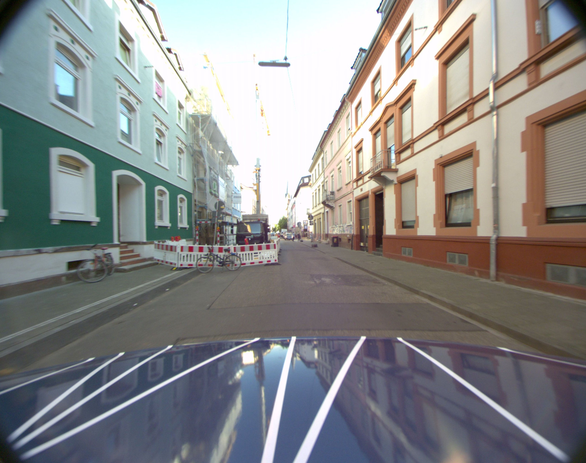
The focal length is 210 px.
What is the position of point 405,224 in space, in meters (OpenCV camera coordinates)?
(5.44, -0.47, 10.01)

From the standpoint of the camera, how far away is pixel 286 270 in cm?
900

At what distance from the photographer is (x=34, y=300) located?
495cm

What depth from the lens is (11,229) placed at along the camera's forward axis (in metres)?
4.73

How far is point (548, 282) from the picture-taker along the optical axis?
4385mm

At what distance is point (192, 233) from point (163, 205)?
3813 mm

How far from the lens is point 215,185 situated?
1687 cm

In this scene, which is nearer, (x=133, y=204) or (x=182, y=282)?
(x=182, y=282)

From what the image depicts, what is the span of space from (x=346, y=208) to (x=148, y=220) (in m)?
13.9

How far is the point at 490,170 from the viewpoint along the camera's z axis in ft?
18.4

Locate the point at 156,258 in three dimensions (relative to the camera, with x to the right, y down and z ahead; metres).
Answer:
(-6.39, 1.15, 9.55)

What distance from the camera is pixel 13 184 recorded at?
4.78 metres

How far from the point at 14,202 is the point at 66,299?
8.28 ft

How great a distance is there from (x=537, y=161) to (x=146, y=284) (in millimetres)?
10922

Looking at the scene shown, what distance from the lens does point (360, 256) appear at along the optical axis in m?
12.8

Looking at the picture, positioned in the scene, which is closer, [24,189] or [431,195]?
[24,189]

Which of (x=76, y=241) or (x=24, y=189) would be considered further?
(x=76, y=241)

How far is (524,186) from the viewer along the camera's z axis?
4848mm

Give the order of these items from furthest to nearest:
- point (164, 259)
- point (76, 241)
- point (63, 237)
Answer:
1. point (164, 259)
2. point (76, 241)
3. point (63, 237)

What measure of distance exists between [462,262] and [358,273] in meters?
3.43

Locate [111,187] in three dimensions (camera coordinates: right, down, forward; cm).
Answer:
(-675, -171, 758)

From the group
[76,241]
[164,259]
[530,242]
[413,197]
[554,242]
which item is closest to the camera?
[554,242]

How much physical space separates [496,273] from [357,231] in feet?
33.0
